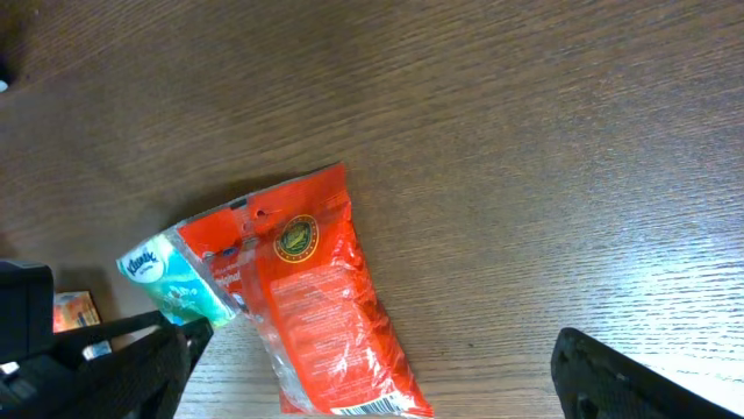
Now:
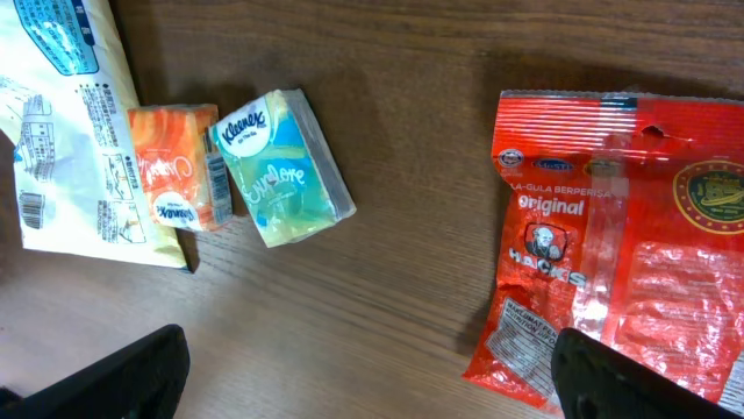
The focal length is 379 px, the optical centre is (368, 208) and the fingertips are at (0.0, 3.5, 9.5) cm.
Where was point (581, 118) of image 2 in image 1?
[226, 221]
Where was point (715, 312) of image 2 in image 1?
[330, 307]
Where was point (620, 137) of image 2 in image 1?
[248, 223]
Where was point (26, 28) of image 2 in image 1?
out of view
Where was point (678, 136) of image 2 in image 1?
[273, 211]
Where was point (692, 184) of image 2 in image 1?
[281, 238]
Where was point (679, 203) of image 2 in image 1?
[277, 252]
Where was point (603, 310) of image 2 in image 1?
[277, 332]
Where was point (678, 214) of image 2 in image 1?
[278, 259]
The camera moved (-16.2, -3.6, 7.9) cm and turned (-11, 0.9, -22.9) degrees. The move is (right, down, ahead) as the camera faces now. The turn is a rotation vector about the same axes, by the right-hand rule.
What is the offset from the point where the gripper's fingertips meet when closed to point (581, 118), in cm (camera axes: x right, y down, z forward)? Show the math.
Same point in image 1: (226, 221)
Lens distortion: small
Without the rotation = (226, 221) rotated by (11, -0.9, 22.9) degrees = (236, 90)
Parallax in x = 236 - 581 = -345 px
Pixels from centre = 236 - 368 = -132 px
Depth = (focal length × move right - pixels from centre × move ahead) / parallax = (379 × (-16.2) - (-132) × 7.9) / (-345) = (-6139.8 - (-1042.8)) / (-345) = -5097 / (-345) = 14.8 cm
Right of the camera = (x - centre x) × depth / focal length = (581 - 368) × 14.8 / 379 = 8.3 cm
Down from the camera = (y - centre y) × depth / focal length = (118 - 208) × 14.8 / 379 = -3.5 cm
Offset = (right, down, depth) - fingertips = (8.3, -3.5, 14.8) - (0.0, 3.5, 9.5) = (8.3, -7.0, 5.3) cm
Would closing now pinch that exact spot? no
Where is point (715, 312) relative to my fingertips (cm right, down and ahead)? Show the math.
Same point in image 1: (330, 307)
Lens distortion: small
Without the rotation = (330, 307) rotated by (11, -0.9, 22.9) degrees = (305, 211)
Parallax in x = 305 - 715 = -410 px
Pixels from centre = 305 - 368 = -63 px
Depth = (focal length × move right - pixels from centre × move ahead) / parallax = (379 × (-16.2) - (-63) × 7.9) / (-410) = (-6139.8 - (-497.7)) / (-410) = -5642.1 / (-410) = 13.8 cm
Right of the camera ≈ 12.8 cm
Down from the camera ≈ 3.9 cm
Offset = (right, down, depth) - fingertips = (12.8, 3.9, 13.8) - (0.0, 3.5, 9.5) = (12.8, 0.4, 4.3) cm
Would closing now pinch that exact spot? no
